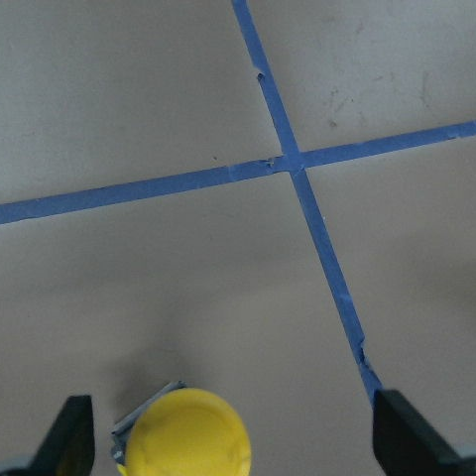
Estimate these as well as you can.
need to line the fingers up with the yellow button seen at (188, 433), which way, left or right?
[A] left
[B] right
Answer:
A
